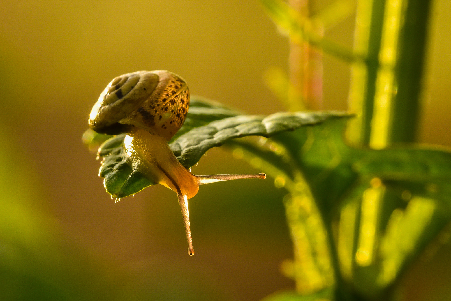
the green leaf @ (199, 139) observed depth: 2.0 in
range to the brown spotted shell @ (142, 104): 2.4 in
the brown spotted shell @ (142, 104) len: 0.5 in
